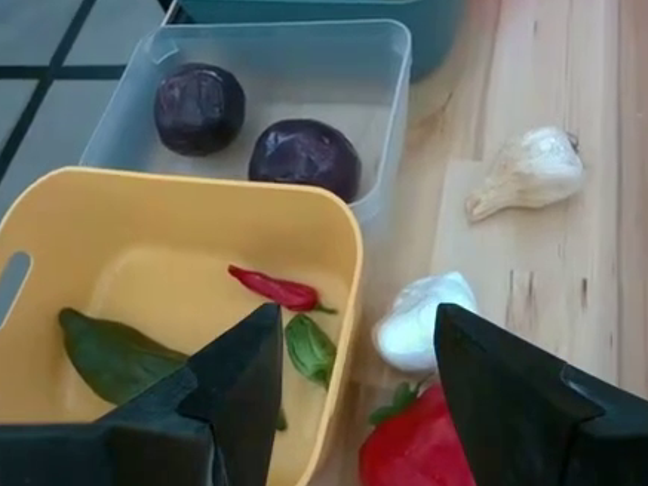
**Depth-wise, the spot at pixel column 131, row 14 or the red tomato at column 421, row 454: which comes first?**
The red tomato at column 421, row 454.

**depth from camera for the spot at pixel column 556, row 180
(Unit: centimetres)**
25.5 cm.

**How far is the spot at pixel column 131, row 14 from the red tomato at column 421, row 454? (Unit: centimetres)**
209.1 cm.

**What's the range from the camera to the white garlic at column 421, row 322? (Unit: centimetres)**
21.5 cm.

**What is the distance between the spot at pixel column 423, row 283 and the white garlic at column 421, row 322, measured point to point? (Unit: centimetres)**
3.2 cm.

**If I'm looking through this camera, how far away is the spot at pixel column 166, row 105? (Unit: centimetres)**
31.4 cm.

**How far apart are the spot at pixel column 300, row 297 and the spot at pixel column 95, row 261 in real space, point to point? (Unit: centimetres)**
14.1 cm.

